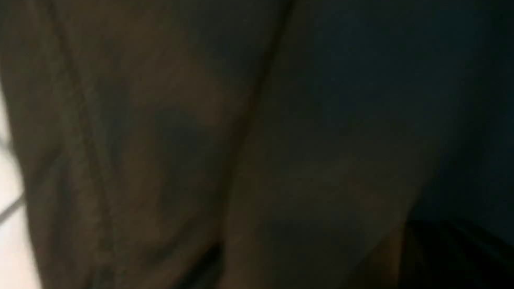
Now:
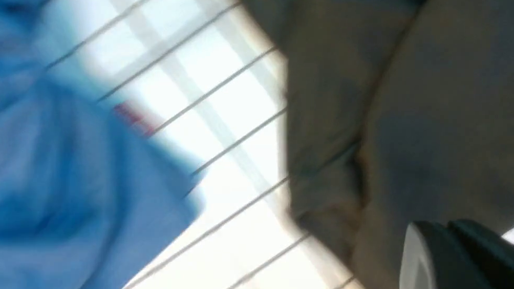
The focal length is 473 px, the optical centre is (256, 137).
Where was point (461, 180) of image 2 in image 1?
out of view
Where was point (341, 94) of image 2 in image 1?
[148, 157]
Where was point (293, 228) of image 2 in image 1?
out of view
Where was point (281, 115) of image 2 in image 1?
[13, 207]
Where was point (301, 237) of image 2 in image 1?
out of view
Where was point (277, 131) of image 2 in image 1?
[8, 250]
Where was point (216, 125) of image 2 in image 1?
out of view
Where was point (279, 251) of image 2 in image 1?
out of view
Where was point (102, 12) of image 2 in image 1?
out of view
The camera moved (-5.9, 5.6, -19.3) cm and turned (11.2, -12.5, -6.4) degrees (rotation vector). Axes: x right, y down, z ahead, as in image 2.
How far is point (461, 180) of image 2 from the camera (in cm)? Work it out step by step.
In image 1: out of view, so can't triangulate
Depth ≈ 28.1 cm
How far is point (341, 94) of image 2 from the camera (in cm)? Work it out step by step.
In image 1: (148, 157)
Lens distortion: small
Corrected for the turn = (148, 157) rotated by (-11.2, 12.5, 6.4) degrees = (245, 243)
Disparity in y = 243 − 94 = 149 px
Pixels from centre = 243 − 137 = 106 px
Depth = (focal length × move down − pixels from centre × move ahead) ÷ disparity = (473 × 5.6 − 106 × (-19.3)) ÷ 149 = (2648.8 − (-2045.8)) ÷ 149 = 4694.6 ÷ 149 = 31.5 cm
